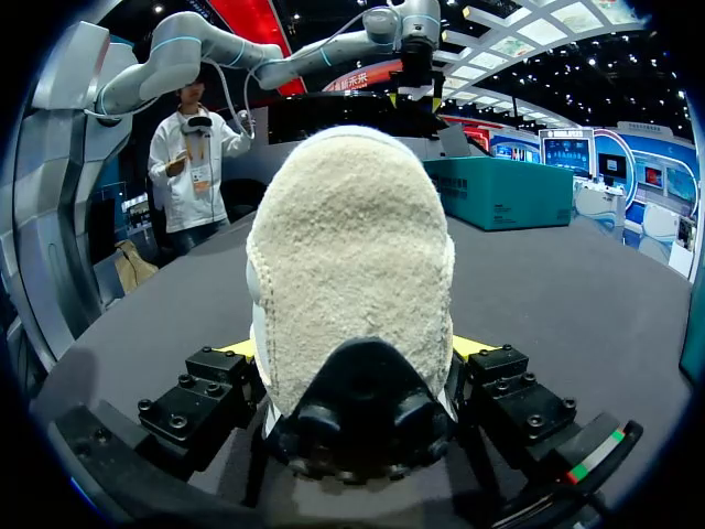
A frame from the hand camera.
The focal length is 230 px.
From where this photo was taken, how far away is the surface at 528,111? 4.542m
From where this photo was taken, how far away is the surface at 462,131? 0.709m
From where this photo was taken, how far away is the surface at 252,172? 2.349m
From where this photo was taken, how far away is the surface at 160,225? 2.298m
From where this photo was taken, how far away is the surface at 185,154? 0.839m
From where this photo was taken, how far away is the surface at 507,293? 0.194m
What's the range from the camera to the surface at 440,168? 0.558m
